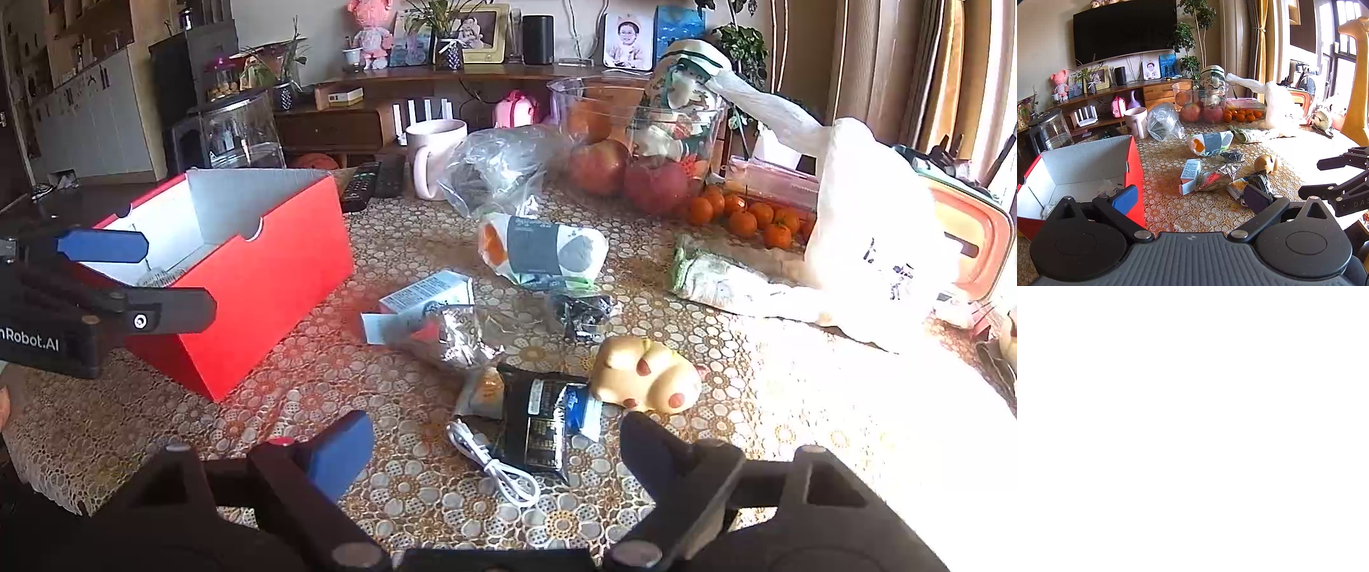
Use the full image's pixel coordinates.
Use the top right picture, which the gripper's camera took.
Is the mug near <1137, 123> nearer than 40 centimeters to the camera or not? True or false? False.
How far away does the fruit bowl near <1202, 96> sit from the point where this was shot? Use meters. About 0.601 meters.
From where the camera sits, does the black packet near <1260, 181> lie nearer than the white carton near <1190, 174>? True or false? True.
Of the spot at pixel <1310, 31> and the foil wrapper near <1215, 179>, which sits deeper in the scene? My answer is the spot at pixel <1310, 31>.
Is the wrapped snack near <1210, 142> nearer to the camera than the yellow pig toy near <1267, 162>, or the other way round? The yellow pig toy is in front.
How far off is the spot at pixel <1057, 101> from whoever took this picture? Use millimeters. Close to 1397 millimeters.
